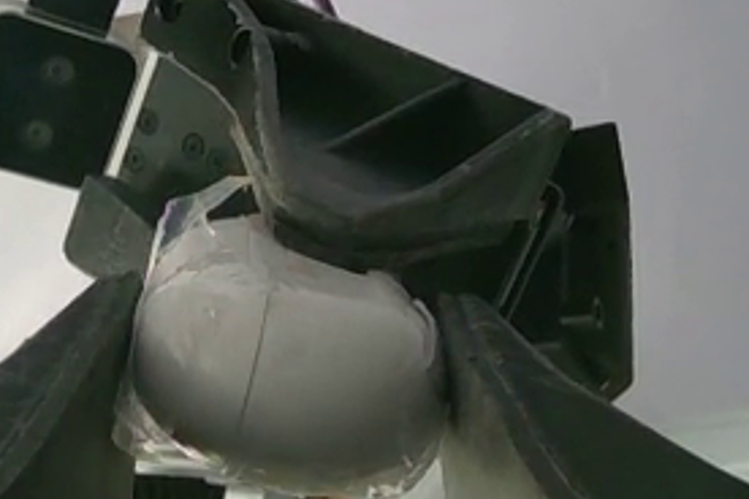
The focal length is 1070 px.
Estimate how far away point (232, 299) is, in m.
0.126
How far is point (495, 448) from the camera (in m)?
0.103
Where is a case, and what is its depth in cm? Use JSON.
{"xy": [280, 351], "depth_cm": 12.4}
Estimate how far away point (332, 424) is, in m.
0.124
